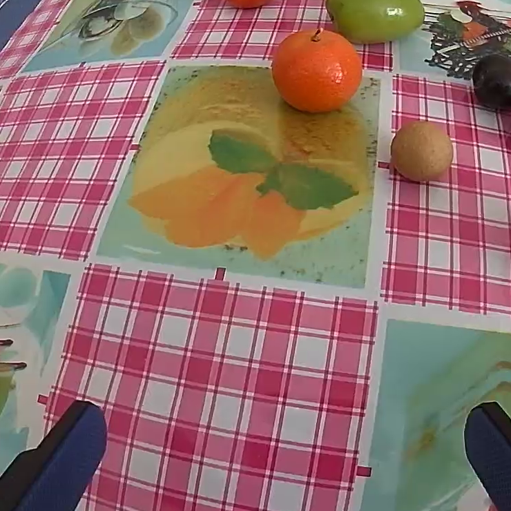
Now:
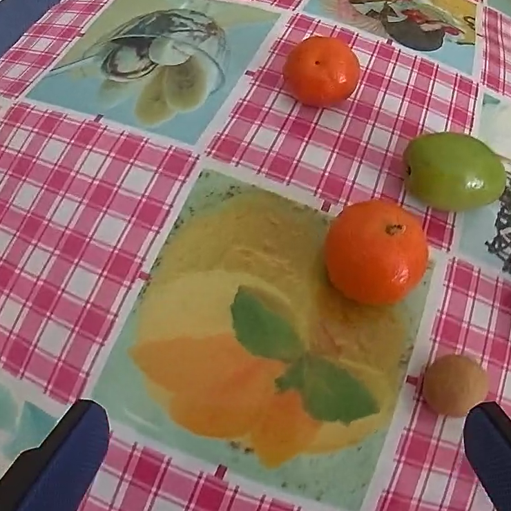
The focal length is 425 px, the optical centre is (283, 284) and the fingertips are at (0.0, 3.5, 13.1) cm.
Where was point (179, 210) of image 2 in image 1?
[156, 98]
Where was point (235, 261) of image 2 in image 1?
[206, 115]
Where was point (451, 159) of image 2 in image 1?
out of view
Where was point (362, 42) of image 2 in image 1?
out of view
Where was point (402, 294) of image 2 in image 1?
[344, 93]
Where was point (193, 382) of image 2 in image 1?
[184, 208]
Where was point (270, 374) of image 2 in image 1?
[250, 184]
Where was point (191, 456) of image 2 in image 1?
[191, 268]
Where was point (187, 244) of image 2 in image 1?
[165, 117]
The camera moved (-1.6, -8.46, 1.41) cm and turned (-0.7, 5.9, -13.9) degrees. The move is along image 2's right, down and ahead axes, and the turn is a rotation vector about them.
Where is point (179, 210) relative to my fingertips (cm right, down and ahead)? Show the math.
Same point in image 1: (156, 98)
Lens distortion: too large to triangulate
Estimated depth ≈ 18.0 cm
Right of the camera ≈ -4.6 cm
Down from the camera ≈ -3.2 cm
From the fingertips = (right, down, depth) - fingertips = (-4.6, -3.2, 18.0) - (0.0, 3.5, 13.1) = (-4.6, -6.7, 4.9) cm
Is that point where the fingertips would close? no
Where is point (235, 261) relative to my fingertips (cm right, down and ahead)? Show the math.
Same point in image 1: (206, 115)
Lens distortion: too large to triangulate
Estimated depth ≈ 17.6 cm
Right of the camera = (x - centre x) × depth / focal length = (235 - 283) × 17.6 / 425 = -2.0 cm
Down from the camera = (y - centre y) × depth / focal length = (261 - 284) × 17.6 / 425 = -1.0 cm
From the fingertips = (right, down, depth) - fingertips = (-2.0, -1.0, 17.6) - (0.0, 3.5, 13.1) = (-2.0, -4.5, 4.5) cm
Is that point where the fingertips would close? no
